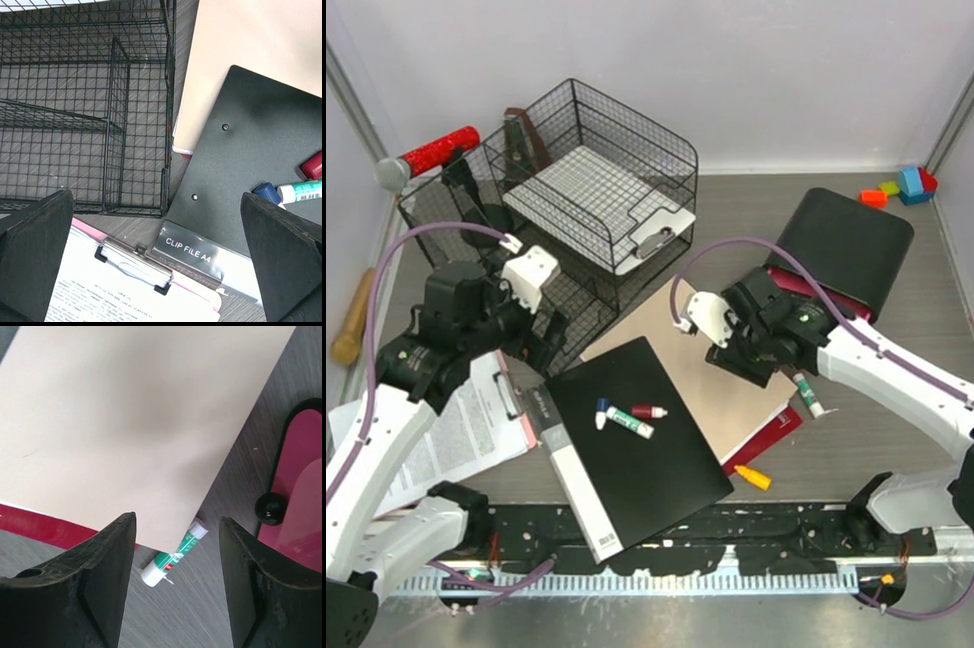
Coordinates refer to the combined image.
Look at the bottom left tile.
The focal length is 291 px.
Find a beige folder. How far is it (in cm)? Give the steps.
Position in the image: (116, 427)
Edges: (8, 349), (222, 463)
Apparent span = √((222 − 8)² + (463 − 349)²) = 242 px
True span ≈ 15.9 cm
Depth = focal length × true span ÷ apparent span = 291 × 15.9 ÷ 242 = 19.1 cm
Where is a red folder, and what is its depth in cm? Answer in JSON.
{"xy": [29, 520], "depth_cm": 23.4}
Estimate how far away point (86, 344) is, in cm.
18.1
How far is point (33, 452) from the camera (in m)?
0.20
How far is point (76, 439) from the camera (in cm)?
20.6
